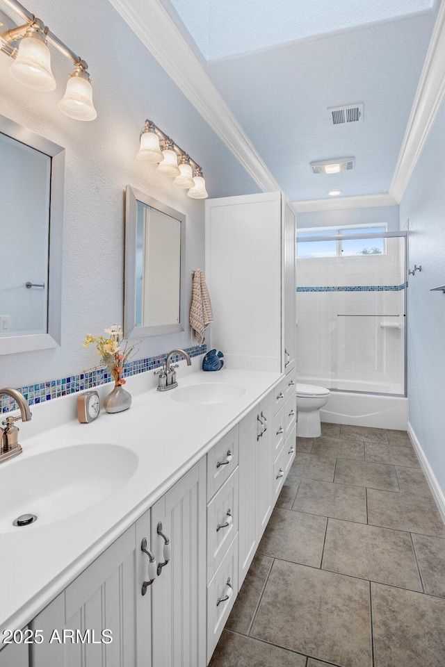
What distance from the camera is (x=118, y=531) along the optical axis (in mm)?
666

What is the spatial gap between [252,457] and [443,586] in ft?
3.37

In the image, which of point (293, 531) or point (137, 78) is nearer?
point (137, 78)

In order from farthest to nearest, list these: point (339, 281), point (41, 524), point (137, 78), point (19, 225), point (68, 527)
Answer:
point (339, 281) → point (137, 78) → point (19, 225) → point (41, 524) → point (68, 527)

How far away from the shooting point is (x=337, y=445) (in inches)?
128

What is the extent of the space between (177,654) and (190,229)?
199 centimetres

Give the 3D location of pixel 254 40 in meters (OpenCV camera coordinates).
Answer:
(0.17, -1.54, 1.90)

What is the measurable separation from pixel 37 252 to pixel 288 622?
166 cm

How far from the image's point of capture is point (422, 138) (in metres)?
2.73

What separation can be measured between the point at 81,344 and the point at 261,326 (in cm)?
127

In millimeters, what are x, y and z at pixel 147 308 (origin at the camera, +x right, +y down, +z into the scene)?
(-371, -125, 1771)

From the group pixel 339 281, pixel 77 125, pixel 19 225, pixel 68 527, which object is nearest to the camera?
pixel 68 527

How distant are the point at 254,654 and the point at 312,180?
3.83 m

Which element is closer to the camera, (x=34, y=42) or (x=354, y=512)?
(x=34, y=42)

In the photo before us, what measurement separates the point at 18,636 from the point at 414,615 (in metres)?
1.60

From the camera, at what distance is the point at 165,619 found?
2.87 feet

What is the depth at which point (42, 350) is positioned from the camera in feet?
3.93

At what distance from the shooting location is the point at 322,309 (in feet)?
13.8

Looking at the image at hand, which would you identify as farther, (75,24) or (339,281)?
(339,281)

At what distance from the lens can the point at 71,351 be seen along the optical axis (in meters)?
1.32

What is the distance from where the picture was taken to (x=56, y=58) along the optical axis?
48.3 inches

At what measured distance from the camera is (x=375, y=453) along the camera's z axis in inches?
121

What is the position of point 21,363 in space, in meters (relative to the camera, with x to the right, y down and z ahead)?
(-0.63, 0.09, 1.13)
